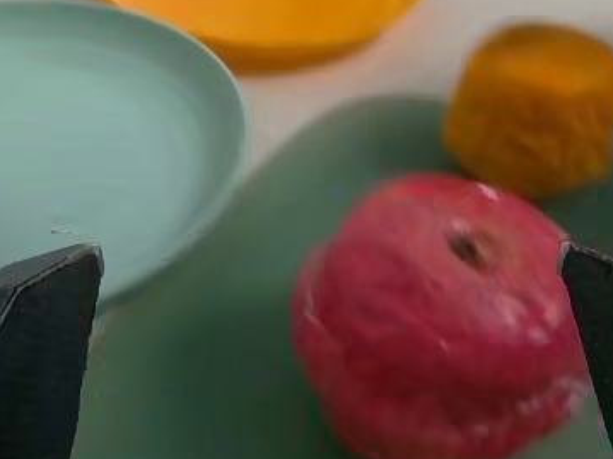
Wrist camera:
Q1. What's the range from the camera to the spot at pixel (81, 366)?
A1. Around 9.0 centimetres.

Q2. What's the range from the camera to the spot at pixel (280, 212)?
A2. Around 25.8 centimetres.

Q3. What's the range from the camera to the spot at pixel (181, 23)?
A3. Around 34.7 centimetres.

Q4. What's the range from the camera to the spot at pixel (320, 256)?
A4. Around 17.4 centimetres.

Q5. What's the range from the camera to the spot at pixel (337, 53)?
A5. Around 33.9 centimetres.

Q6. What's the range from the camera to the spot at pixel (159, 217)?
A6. Around 24.9 centimetres.

